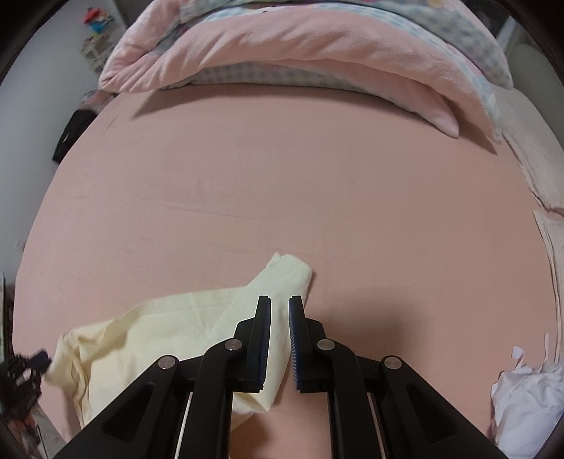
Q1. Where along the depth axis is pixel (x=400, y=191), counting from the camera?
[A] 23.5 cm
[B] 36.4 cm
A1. [A] 23.5 cm

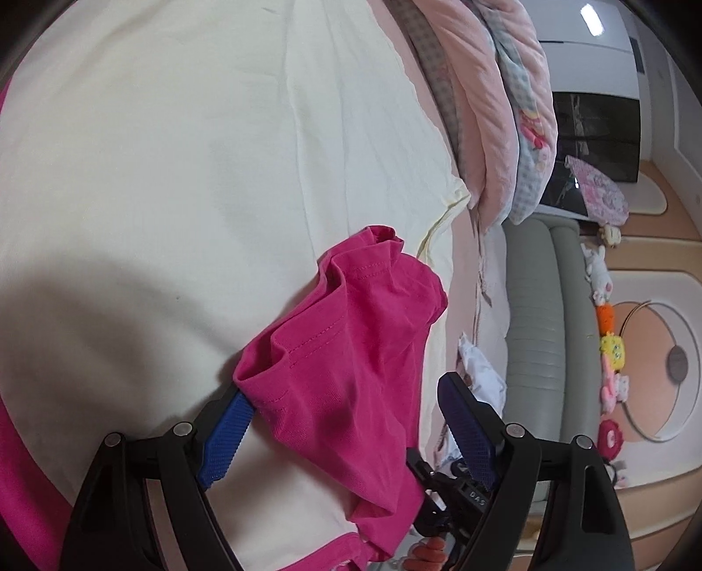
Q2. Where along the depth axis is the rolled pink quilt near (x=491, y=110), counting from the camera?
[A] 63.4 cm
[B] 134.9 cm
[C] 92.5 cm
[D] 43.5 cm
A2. [D] 43.5 cm

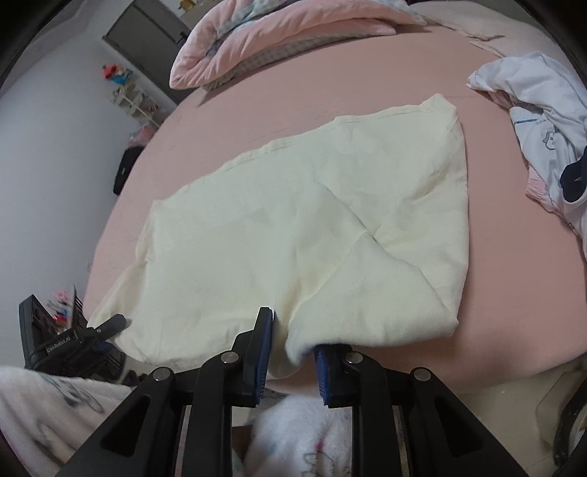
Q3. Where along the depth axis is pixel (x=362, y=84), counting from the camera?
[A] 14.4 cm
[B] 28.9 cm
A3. [B] 28.9 cm

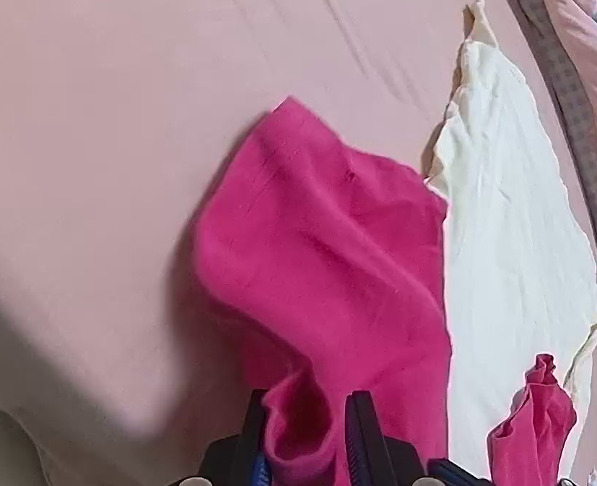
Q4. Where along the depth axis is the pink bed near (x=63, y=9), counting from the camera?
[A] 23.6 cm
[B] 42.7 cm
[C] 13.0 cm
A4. [C] 13.0 cm

